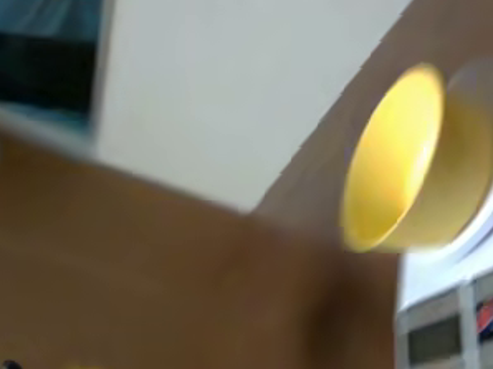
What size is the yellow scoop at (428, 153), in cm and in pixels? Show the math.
Real span ≈ 9.6 cm
Endpoints: (381, 249), (457, 98)
Span in pixels = sqrt((457 - 381)^2 + (249 - 98)^2) = 169 px
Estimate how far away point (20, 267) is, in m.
0.976
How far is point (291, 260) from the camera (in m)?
0.733
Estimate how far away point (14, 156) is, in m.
1.058
